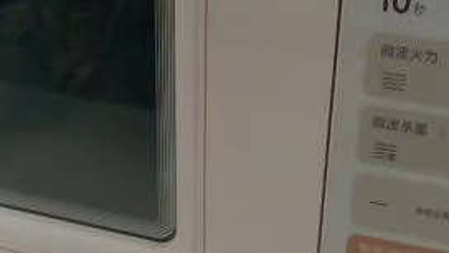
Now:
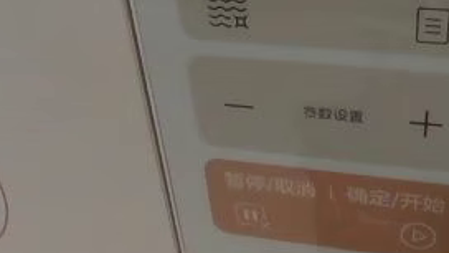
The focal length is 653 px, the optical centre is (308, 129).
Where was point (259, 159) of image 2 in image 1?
[383, 236]
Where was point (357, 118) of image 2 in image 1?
[446, 216]
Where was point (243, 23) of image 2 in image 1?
[392, 158]
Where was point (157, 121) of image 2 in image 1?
[325, 208]
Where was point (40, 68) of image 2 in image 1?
[261, 170]
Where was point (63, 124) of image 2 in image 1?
[263, 205]
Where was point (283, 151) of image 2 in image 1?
[398, 232]
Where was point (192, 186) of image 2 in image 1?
[335, 250]
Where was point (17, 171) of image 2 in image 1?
[219, 232]
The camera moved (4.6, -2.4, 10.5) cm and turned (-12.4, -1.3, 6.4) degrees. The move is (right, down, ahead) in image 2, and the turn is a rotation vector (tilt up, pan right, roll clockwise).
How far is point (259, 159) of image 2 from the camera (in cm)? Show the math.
Match in image 1: (383, 236)
Lens distortion: small
With the camera's turn undone = (383, 236) rotated by (12.4, 1.3, -6.4) degrees = (401, 84)
Parallax in x = 401 - 259 = 142 px
Pixels from centre = 401 - 308 = 93 px
Depth = (focal length × move right - pixels from centre × move ahead) / parallax = (653 × 4.6 - 93 × 10.5) / 142 = (3003.8 - 976.5) / 142 = 2027.3 / 142 = 14.3 cm
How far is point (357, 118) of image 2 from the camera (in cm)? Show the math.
Match in image 1: (446, 216)
Lens distortion: small
With the camera's turn undone = (446, 216) rotated by (12.4, 1.3, -6.4) degrees = (462, 58)
Parallax in x = 462 - 357 = 105 px
Pixels from centre = 462 - 308 = 154 px
Depth = (focal length × move right - pixels from centre × move ahead) / parallax = (653 × 4.6 - 154 × 10.5) / 105 = (3003.8 - 1617) / 105 = 1386.8 / 105 = 13.2 cm
